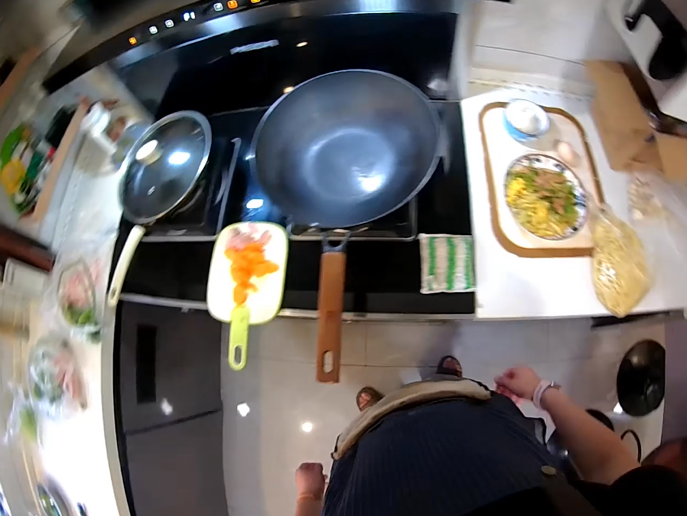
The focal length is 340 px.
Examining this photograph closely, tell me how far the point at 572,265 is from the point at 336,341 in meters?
0.485

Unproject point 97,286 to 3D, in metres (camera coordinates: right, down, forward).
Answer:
(-0.676, 0.075, 0.725)

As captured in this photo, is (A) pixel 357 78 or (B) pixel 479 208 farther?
(B) pixel 479 208

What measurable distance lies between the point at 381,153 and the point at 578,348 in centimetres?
123.0

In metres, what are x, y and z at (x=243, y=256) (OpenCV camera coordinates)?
(-0.202, -0.002, 0.653)

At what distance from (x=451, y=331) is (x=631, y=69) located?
1.120m

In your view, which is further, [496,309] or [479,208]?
[479,208]

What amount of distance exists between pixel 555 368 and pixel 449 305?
0.835 meters

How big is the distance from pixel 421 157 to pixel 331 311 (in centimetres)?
31.9

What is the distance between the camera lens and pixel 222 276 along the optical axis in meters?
0.654

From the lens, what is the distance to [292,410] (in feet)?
4.575

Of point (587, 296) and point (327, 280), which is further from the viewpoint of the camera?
point (587, 296)

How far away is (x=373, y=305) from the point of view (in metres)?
0.752

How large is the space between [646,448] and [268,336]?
166.1 centimetres

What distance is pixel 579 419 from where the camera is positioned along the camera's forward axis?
1.248 ft

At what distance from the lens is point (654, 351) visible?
1002mm

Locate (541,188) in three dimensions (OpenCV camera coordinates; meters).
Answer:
(0.392, -0.143, 0.575)

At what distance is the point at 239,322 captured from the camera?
631 mm

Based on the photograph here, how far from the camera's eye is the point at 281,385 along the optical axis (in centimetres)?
140.5

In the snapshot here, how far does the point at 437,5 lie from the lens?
616mm

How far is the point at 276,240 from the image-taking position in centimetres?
65.9
